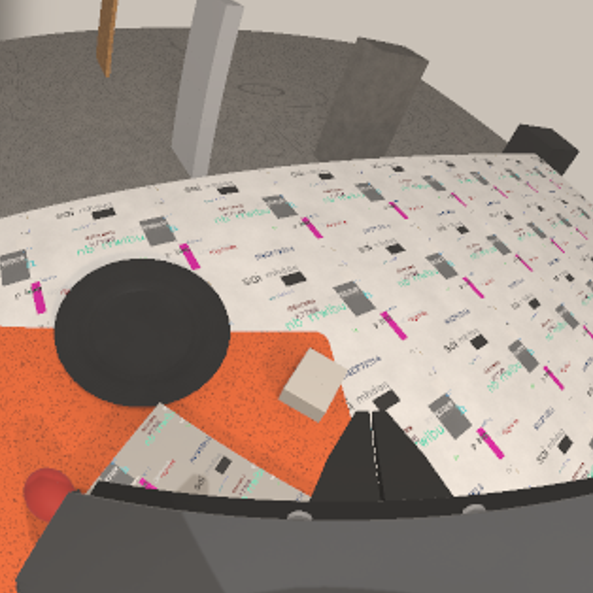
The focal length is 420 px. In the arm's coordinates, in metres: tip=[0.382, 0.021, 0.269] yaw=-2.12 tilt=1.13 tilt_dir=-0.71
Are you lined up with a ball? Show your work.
Ball: pixel (46, 491)
Where the gripper would land if lowered vertically: (252, 539)
Offset right in the image ≈ -0.156 m
Offset up in the image ≈ -0.002 m
Image right, in the arm's axes = (cos(yaw), sin(yaw)) = (cos(-2.12), sin(-2.12)) = (-0.522, -0.853)
Image up, in the arm's axes = (-sin(yaw), cos(yaw)) = (0.853, -0.522)
Move = offset right · image right + offset up · image up = -0.156 · (-0.522, -0.853) + (-0.002) · (0.853, -0.522) = (0.080, 0.134) m
Target = tip + move = (0.382, 0.021) + (0.080, 0.134) = (0.462, 0.155) m
Length of the move = √(0.080² + 0.134²) = 0.156 m
Lined up (within 0.02 m)? 0.156 ≥ 0.02, so no
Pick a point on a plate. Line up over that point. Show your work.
Plate: pixel (142, 333)
Where the gripper would land if lowered vertically: (252, 539)
Offset right in the image ≈ -0.128 m
Offset up in the image ≈ 0.181 m
Image right, in the arm's axes = (cos(yaw), sin(yaw)) = (cos(-2.12), sin(-2.12)) = (-0.522, -0.853)
Image up, in the arm's axes = (-sin(yaw), cos(yaw)) = (0.853, -0.522)
Move = offset right · image right + offset up · image up = -0.128 · (-0.522, -0.853) + 0.181 · (0.853, -0.522) = (0.221, 0.015) m
Target = tip + move = (0.382, 0.021) + (0.221, 0.015) = (0.603, 0.036) m
Length of the move = √(0.221² + 0.015²) = 0.222 m
Lined up to begin with (within 0.02 m)? 0.222 ≥ 0.02, so no
